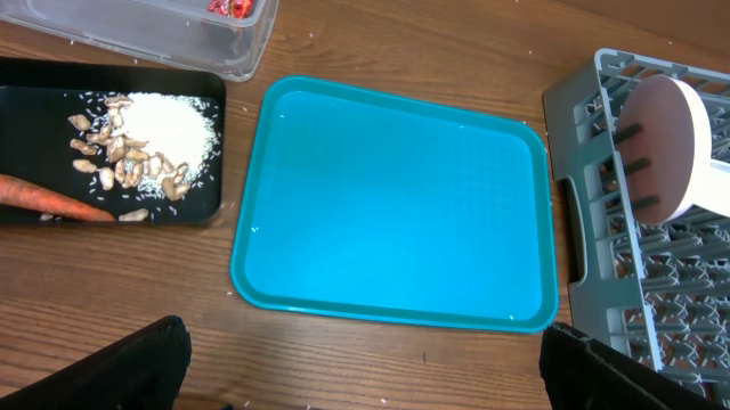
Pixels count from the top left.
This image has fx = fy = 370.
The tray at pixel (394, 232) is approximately 41 cm in width.
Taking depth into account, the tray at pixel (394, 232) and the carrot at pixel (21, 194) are 40 cm apart.
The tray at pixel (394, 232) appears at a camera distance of 47 cm.
